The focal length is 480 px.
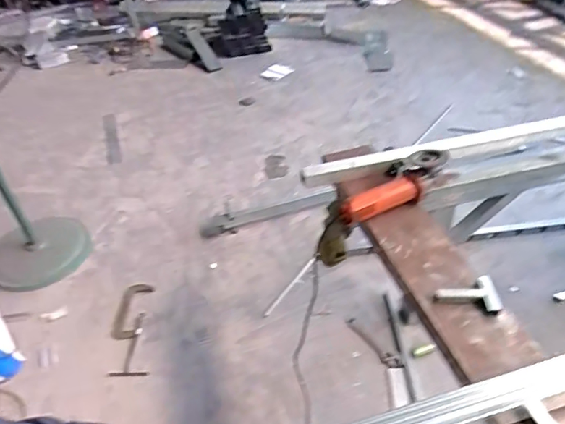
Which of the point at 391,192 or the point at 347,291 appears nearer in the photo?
the point at 391,192

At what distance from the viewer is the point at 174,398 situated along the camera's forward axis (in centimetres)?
153.3

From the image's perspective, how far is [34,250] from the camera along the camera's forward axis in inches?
76.68

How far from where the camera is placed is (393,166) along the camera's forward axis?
1207mm

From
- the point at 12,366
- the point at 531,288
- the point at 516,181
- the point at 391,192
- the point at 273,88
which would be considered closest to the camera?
the point at 391,192

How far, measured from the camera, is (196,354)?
5.317 ft

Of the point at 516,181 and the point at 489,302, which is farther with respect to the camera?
the point at 516,181

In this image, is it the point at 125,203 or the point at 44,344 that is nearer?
the point at 44,344

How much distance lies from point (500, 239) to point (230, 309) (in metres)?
1.124

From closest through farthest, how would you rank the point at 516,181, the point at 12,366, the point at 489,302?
the point at 489,302, the point at 516,181, the point at 12,366

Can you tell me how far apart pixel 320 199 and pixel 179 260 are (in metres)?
0.652

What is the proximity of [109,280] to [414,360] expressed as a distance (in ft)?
3.810

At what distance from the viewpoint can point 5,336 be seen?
156.2 cm

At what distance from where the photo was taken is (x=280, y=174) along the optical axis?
2254 mm

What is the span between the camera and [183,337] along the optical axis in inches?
64.95

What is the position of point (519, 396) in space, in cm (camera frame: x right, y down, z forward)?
(34.2, 26.6, 69.2)

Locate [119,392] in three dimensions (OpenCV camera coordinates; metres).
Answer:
(-0.520, 0.574, 1.524)

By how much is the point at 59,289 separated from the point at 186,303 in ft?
1.628

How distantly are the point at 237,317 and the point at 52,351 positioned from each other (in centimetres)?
63.0

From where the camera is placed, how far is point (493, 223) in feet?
6.504

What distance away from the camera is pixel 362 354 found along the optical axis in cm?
158.1

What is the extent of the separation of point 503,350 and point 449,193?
53.9 cm

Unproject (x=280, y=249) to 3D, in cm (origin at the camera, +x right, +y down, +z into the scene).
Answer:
(-0.9, 15.4, 194.2)
